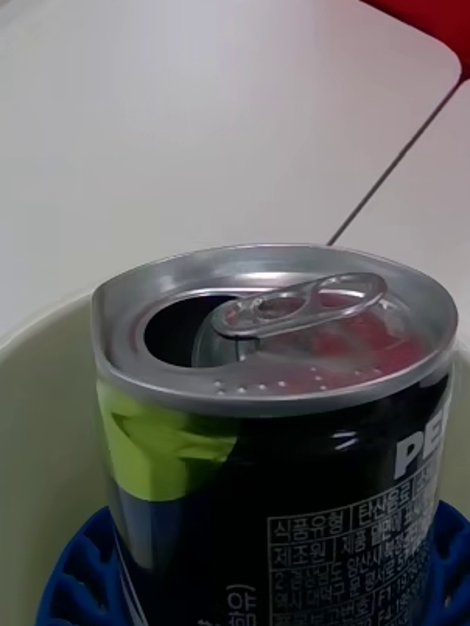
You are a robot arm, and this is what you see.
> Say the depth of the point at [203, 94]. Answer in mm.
551
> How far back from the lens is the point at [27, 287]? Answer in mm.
470
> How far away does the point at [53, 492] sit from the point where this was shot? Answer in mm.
254
